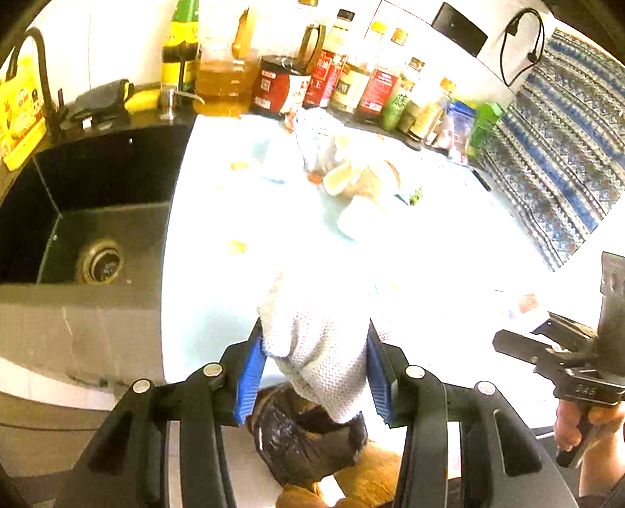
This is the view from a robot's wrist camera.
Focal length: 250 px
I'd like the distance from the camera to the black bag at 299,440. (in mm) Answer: That's 506 millimetres.
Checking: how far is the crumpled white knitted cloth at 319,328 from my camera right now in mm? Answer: Estimated at 96 millimetres.
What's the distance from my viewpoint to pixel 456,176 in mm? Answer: Estimated at 523 millimetres.
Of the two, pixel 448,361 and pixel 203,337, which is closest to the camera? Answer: Pixel 203,337 is closer.
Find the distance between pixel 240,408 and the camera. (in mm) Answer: That's 64 millimetres.
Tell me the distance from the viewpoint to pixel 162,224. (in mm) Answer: 443 millimetres or so.
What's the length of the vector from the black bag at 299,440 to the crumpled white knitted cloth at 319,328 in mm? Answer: They're about 610 millimetres apart.
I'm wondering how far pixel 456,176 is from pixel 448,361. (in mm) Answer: Roughly 689 millimetres in a straight line.
